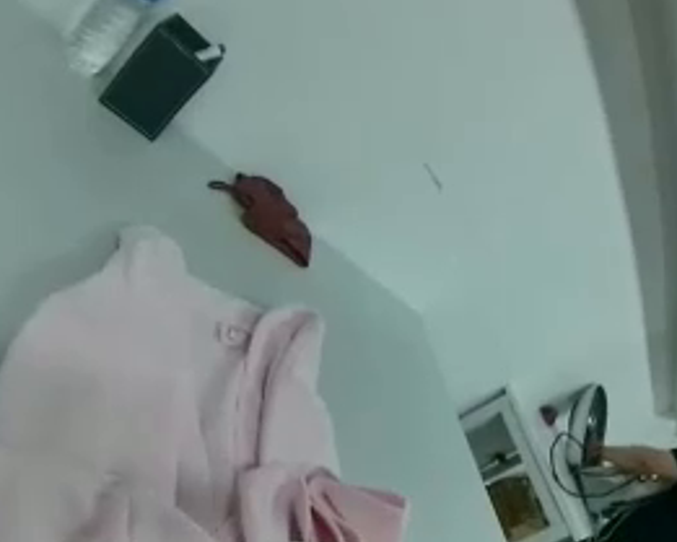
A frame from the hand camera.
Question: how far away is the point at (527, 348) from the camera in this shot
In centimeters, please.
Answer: 106.4 centimeters.

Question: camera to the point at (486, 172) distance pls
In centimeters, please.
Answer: 67.1 centimeters.

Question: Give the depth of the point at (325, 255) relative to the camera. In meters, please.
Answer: 0.710 meters.

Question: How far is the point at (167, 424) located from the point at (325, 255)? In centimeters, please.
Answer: 45.7 centimeters.

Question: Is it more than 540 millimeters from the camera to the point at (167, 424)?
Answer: No.

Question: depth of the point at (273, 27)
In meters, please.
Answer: 0.514 meters.

